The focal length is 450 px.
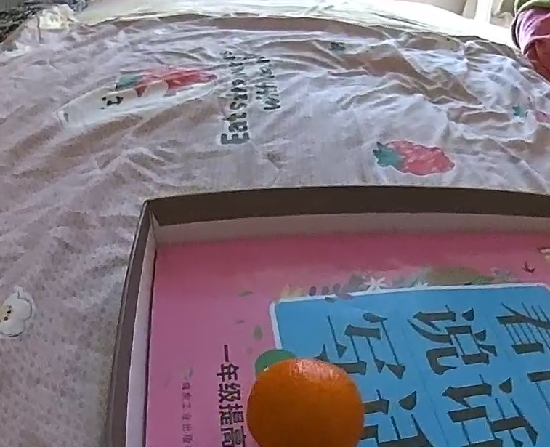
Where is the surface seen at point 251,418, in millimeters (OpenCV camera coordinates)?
(-8, 65, 139)

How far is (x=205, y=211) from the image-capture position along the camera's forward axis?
9.65 inches

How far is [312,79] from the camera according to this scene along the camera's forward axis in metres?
0.489

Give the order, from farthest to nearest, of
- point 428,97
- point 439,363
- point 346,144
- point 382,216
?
point 428,97 → point 346,144 → point 382,216 → point 439,363

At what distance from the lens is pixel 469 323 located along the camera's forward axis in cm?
20.6

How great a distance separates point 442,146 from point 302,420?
0.325 metres

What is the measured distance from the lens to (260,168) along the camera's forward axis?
0.325 meters

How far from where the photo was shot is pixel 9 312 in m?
0.191

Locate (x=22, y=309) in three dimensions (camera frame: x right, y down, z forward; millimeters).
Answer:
(-125, 36, 194)

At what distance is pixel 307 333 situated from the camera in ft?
0.652

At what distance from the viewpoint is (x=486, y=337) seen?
0.650 ft

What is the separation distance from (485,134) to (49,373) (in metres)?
0.438

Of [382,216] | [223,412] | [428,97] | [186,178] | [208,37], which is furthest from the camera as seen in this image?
[208,37]

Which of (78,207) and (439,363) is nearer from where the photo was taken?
(439,363)

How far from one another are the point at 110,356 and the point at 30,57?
58.4 centimetres

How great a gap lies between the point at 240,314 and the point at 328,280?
5.0cm

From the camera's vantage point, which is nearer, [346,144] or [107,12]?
[346,144]

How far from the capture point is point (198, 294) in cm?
21.7

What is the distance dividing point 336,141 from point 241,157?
83mm

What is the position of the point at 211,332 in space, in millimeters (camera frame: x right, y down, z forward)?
(-29, 49, 198)

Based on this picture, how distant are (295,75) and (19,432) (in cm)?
44.8

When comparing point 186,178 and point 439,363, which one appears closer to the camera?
point 439,363

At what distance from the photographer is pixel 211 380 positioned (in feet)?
0.575
